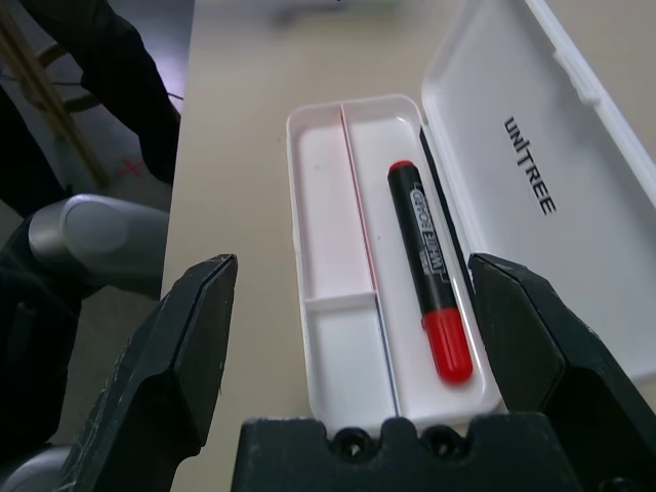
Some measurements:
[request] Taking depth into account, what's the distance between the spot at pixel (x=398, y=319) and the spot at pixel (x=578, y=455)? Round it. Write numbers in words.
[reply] five inches
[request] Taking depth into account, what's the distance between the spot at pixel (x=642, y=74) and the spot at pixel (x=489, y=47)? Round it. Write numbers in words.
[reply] six inches
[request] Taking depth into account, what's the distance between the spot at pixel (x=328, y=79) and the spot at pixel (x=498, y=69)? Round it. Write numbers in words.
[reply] five inches
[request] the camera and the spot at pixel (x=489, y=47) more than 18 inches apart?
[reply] no
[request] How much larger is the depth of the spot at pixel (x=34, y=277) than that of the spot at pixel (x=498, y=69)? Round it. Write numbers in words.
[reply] six inches
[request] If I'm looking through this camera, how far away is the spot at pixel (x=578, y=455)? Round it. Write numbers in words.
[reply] three inches
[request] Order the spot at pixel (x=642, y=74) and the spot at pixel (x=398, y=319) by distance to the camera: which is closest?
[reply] the spot at pixel (x=398, y=319)
